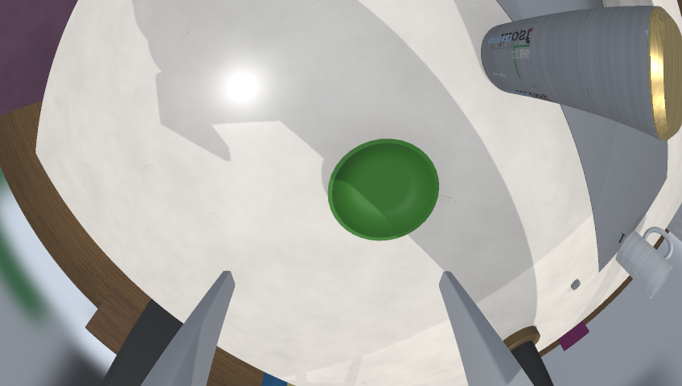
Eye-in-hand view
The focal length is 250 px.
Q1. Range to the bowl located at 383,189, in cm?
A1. Roughly 18 cm.

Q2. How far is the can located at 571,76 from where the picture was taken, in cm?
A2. Maybe 7 cm.

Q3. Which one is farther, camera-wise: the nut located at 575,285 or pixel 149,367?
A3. Pixel 149,367, by depth.

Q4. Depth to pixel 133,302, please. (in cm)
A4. About 173 cm.

